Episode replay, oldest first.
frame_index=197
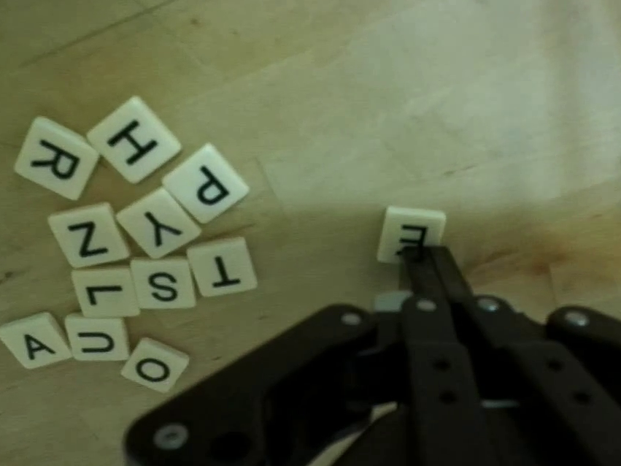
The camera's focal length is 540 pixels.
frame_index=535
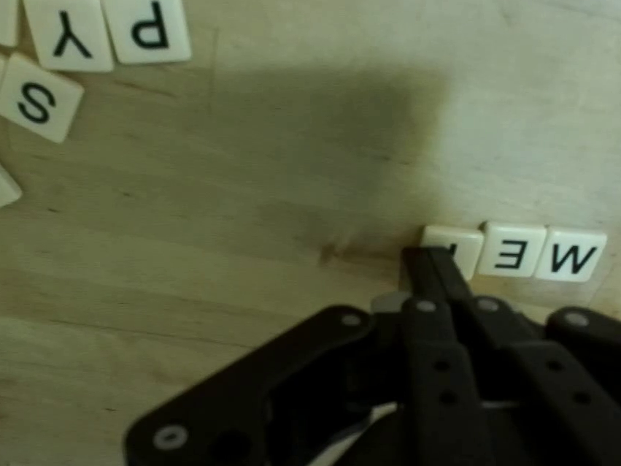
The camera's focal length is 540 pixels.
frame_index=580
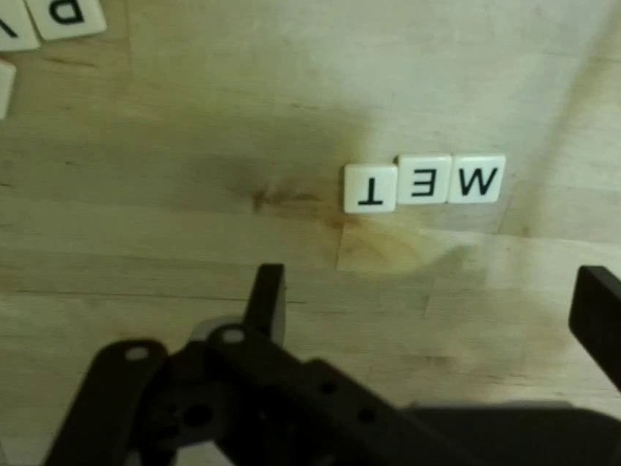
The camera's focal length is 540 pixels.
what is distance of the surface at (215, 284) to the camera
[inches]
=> 8.5 inches.
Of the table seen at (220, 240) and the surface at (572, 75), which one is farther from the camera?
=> The table seen at (220, 240).
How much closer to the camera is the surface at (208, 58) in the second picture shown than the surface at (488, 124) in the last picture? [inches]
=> 1.5 inches.
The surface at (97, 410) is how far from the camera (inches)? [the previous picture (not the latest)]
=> 8.9 inches.
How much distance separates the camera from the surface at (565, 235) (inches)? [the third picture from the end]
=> 6.7 inches.
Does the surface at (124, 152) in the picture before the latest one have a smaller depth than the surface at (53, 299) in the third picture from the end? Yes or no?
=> Yes.
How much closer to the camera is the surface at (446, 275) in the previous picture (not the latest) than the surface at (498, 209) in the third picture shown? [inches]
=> 2.2 inches.
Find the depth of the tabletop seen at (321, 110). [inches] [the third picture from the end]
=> 5.9 inches.
